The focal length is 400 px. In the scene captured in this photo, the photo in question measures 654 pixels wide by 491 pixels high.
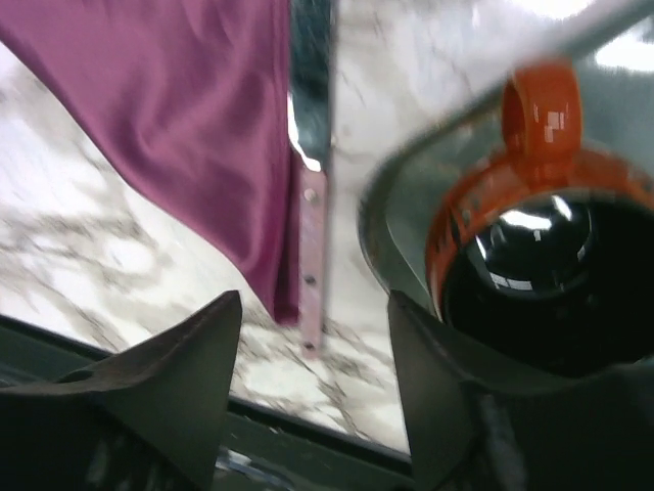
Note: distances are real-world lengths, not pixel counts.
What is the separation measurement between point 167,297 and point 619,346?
23.2 centimetres

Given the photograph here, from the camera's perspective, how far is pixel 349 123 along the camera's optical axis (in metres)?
0.175

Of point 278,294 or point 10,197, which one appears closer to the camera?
point 278,294

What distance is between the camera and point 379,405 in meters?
0.255

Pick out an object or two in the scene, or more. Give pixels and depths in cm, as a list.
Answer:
- slim knife (309,195): 19.4 cm
- orange-rimmed dark cup (542,235): 16.0 cm

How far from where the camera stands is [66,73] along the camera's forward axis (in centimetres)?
19.0

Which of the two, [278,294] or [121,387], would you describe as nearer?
[121,387]

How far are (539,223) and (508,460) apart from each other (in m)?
0.124

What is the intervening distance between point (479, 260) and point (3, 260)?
11.90 inches

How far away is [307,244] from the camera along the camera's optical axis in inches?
8.08

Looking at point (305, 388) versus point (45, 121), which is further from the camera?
point (305, 388)

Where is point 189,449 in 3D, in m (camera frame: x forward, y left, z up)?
(0.092, 0.033, -0.047)

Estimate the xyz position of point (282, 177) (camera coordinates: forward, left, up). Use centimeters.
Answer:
(19.0, 2.2, 3.3)

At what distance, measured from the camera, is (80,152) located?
214 millimetres

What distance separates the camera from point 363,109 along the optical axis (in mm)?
171

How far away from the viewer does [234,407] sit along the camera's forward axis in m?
0.293

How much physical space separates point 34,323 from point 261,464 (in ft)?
0.669

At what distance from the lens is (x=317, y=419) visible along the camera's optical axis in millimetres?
275
